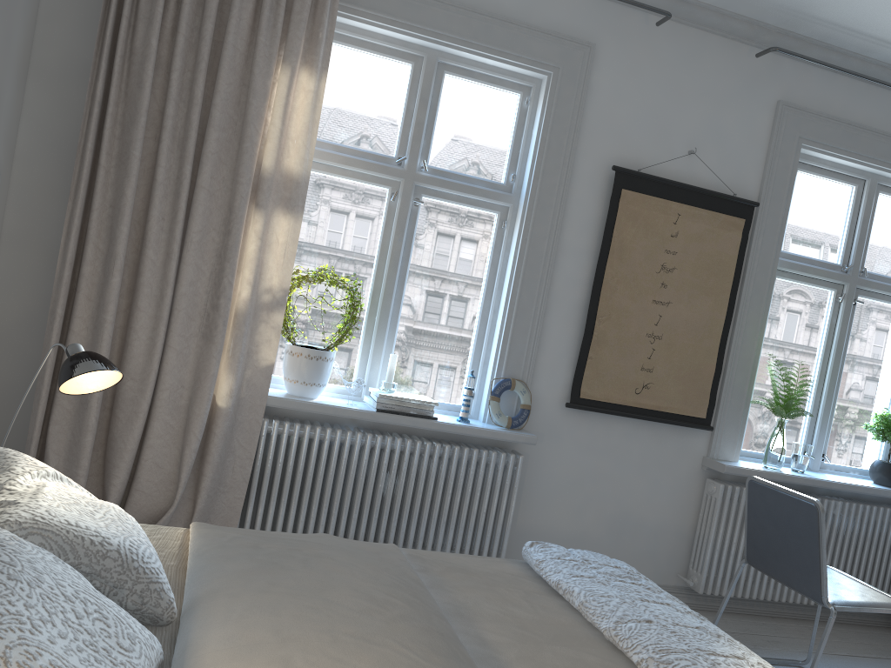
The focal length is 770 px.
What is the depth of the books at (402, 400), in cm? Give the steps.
Endpoints: (369, 394), (437, 404)
True size ~ 29.6 cm
Size in the image = sqrt((437 - 369)**2 + (404 - 394)**2) = 69 px
Distance from the camera = focal length * true size / size in the image = 770 * 29.6 / 69 = 330.3 cm
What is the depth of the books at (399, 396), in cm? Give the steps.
Endpoints: (369, 392), (438, 403)
True size ~ 30.3 cm
Size in the image = sqrt((438 - 369)**2 + (403 - 392)**2) = 70 px
Distance from the camera = focal length * true size / size in the image = 770 * 30.3 / 70 = 333.3 cm
